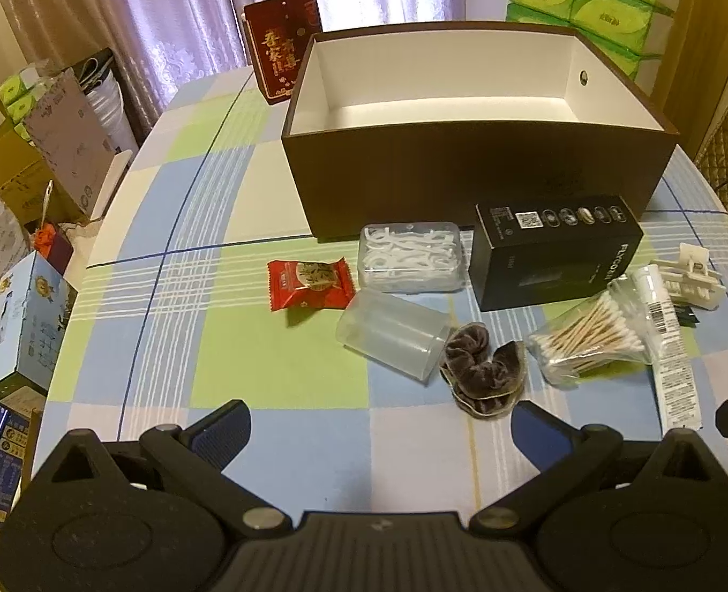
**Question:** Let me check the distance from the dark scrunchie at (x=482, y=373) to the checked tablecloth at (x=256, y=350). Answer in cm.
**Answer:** 18.0 cm

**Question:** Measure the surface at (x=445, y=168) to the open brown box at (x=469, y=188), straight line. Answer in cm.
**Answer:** 3.2 cm

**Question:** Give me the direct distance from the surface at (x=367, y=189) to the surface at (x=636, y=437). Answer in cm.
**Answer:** 28.9 cm

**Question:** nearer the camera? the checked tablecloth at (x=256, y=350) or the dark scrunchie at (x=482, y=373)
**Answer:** The dark scrunchie

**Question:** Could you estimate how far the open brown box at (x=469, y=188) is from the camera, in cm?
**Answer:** 31.7 cm

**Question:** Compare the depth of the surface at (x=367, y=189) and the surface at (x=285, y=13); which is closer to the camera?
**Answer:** The surface at (x=367, y=189)

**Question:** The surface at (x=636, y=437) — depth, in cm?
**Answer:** 23.2 cm

